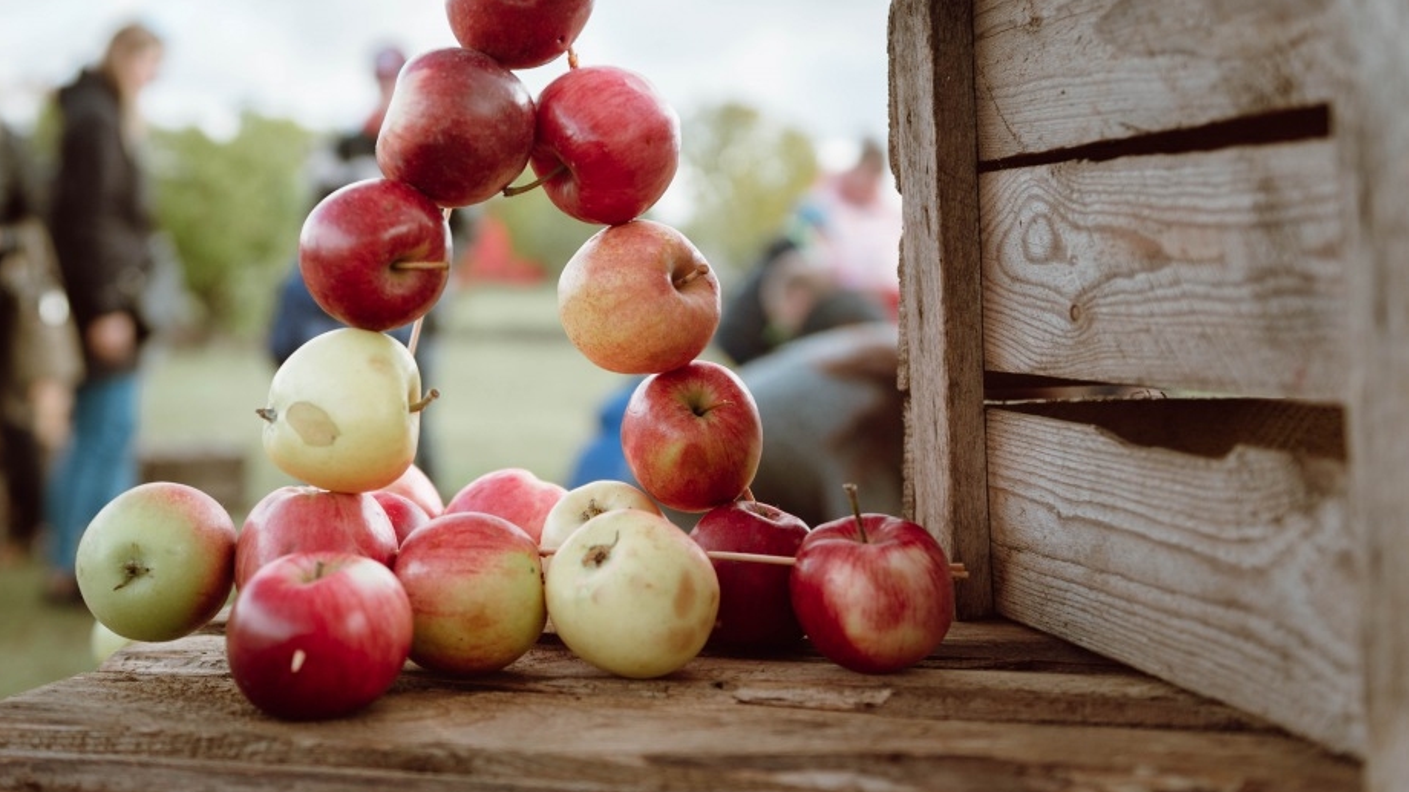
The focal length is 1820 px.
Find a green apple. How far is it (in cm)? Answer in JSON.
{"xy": [633, 593], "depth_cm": 67.2}
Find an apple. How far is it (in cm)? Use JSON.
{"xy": [319, 636], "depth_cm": 62.5}
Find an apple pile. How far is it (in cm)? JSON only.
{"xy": [512, 527], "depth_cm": 71.4}
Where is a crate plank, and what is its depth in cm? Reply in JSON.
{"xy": [944, 270], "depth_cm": 76.7}
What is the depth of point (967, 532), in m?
0.772
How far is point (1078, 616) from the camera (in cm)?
71.5
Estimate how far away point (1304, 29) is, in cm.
58.8
